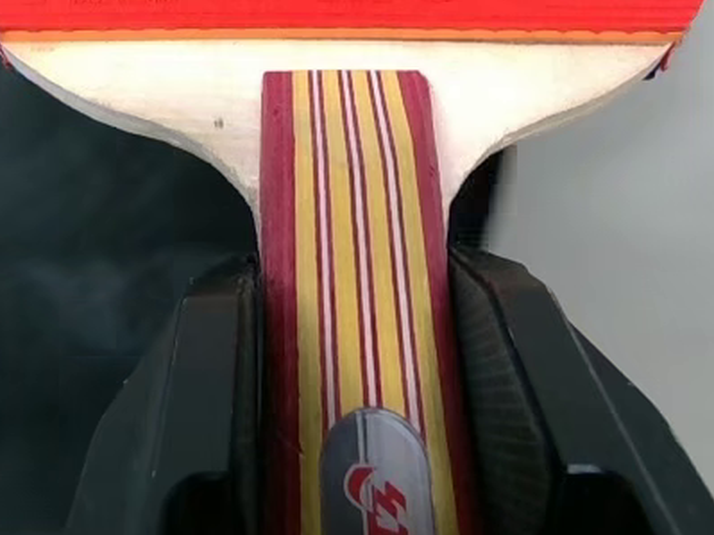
* **more distant of the spot at (319, 451) / the spot at (135, 4):** spot at (135, 4)
* **the spot at (462, 430) depth value (millimeters):** 81
* **depth of the spot at (462, 512) (millimeters):** 77
* **the spot at (119, 76) vs the spot at (294, 414) farther:** spot at (119, 76)
* **the spot at (510, 104) depth value (millimeters):** 115
* **the spot at (135, 4) / the spot at (319, 451) distance (millimeters):** 80
